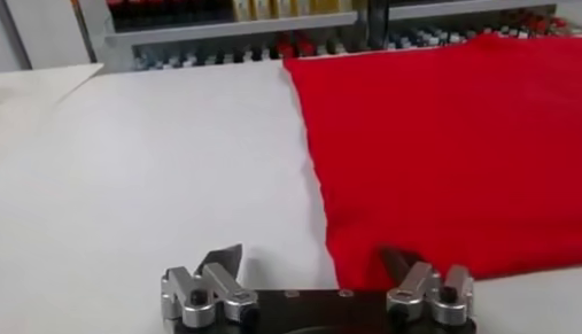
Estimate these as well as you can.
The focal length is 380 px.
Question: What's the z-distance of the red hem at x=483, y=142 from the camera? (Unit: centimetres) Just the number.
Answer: 35.5

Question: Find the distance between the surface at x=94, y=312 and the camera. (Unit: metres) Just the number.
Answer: 0.225

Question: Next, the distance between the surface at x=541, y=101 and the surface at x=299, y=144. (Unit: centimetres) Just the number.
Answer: 27.6

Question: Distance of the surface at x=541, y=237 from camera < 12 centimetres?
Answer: no

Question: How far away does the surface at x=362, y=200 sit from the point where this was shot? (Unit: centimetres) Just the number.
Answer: 29.4

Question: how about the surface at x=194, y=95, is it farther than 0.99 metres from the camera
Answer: no

